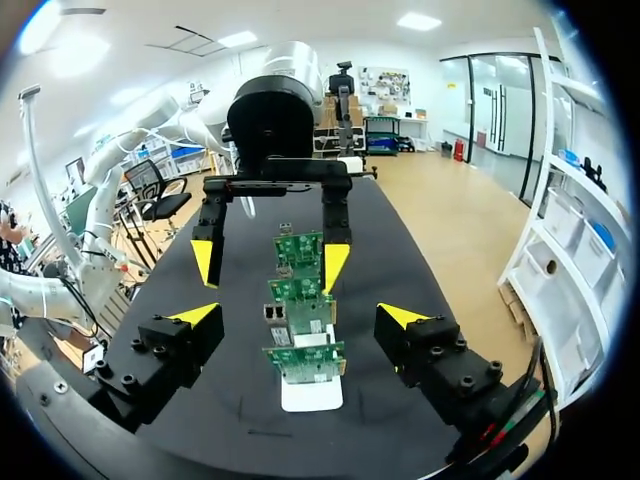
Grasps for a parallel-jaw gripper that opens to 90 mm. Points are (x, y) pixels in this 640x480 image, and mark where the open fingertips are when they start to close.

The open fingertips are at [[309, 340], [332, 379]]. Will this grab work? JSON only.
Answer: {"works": true}

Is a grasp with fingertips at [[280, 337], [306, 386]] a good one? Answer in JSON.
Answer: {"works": true}

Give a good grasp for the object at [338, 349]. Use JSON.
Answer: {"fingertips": [[263, 361], [352, 354]]}

